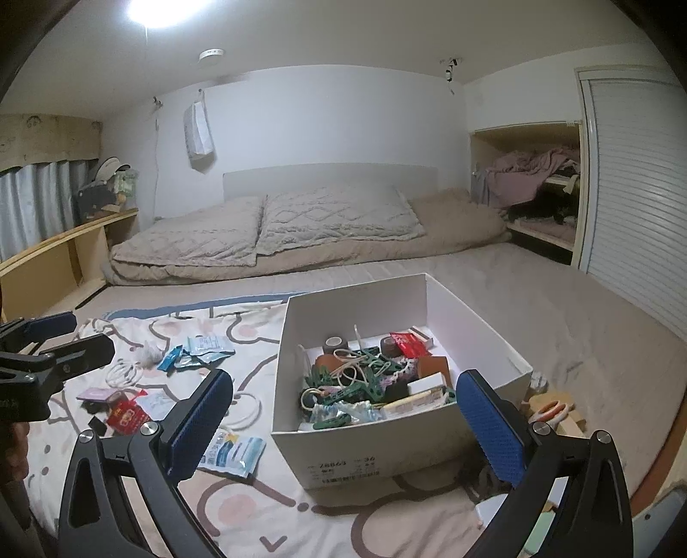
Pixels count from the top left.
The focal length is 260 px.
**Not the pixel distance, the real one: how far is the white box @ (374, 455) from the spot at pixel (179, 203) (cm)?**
Roughly 145.7 centimeters.

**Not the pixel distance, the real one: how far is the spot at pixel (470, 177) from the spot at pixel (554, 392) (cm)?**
Roughly 141.4 centimeters.

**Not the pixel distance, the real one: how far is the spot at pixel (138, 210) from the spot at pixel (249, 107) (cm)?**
Roughly 83.4 centimeters.

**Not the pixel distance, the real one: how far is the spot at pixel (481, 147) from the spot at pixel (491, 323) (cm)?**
Roughly 127.9 centimeters.

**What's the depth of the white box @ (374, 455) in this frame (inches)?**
It's 8.7 inches away.

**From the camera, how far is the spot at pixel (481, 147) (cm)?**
The spot at pixel (481, 147) sits about 126.3 centimeters away.

